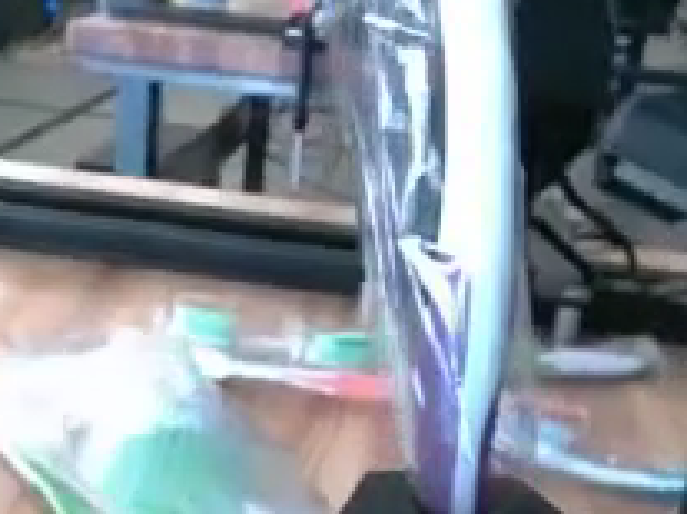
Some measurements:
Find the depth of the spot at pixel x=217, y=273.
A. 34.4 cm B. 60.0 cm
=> B
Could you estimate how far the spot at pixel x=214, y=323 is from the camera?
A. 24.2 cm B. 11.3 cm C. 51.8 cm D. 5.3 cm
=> C
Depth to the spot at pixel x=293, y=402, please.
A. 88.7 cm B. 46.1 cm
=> B
